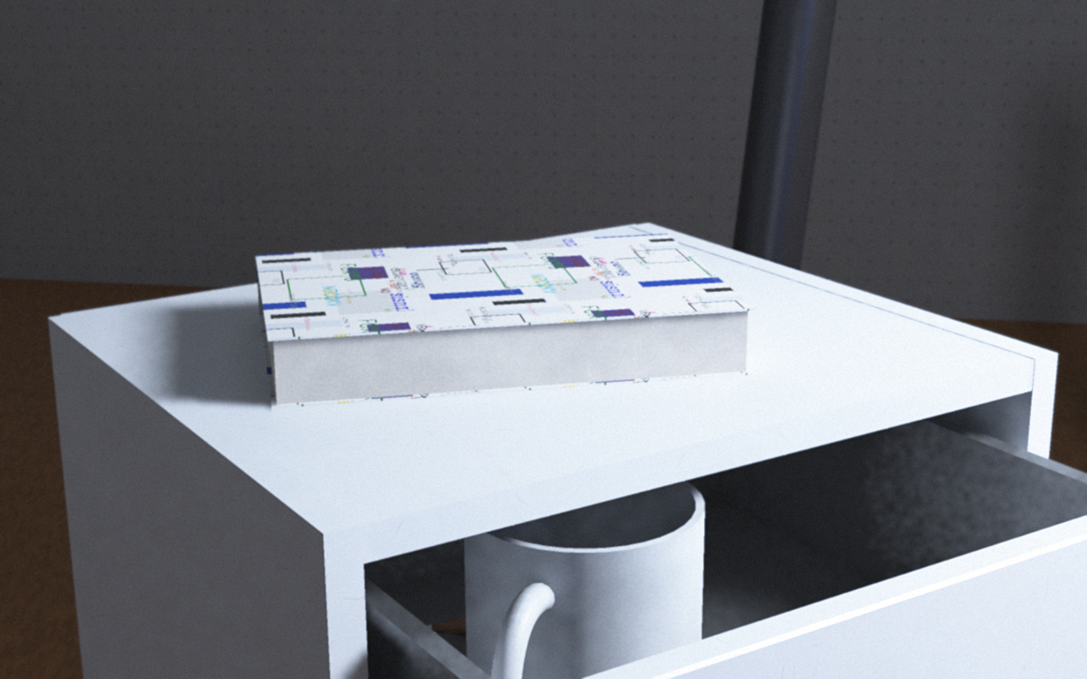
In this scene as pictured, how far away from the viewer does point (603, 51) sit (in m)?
4.472

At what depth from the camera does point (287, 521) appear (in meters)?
0.519

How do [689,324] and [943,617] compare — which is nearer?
[943,617]

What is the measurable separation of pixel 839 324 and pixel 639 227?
0.195m

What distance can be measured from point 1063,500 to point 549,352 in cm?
20.4

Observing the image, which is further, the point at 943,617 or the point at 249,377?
the point at 249,377

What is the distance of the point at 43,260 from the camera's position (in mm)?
4943

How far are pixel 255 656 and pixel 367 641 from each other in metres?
0.052

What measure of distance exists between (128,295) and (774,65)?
3775 millimetres

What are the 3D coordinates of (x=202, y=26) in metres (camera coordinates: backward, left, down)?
(-4.646, 0.956, -0.877)

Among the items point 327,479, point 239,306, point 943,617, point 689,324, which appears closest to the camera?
point 943,617

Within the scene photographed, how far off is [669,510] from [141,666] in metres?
0.235

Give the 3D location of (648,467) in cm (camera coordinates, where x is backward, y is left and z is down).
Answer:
(-56.0, -3.5, 4.3)

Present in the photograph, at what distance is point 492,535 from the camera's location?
561 millimetres

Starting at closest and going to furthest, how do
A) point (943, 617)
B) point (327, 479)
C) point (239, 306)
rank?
point (943, 617) < point (327, 479) < point (239, 306)

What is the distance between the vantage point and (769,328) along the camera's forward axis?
0.697 m

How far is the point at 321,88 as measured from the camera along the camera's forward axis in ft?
15.220

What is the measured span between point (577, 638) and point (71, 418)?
0.896 ft

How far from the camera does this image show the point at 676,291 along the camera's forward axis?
654 millimetres

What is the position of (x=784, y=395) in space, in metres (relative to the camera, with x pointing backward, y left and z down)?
(-0.616, -0.089, 0.021)

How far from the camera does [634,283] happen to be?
0.665 meters

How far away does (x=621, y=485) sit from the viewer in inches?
21.85

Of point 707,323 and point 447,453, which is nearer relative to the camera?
point 447,453
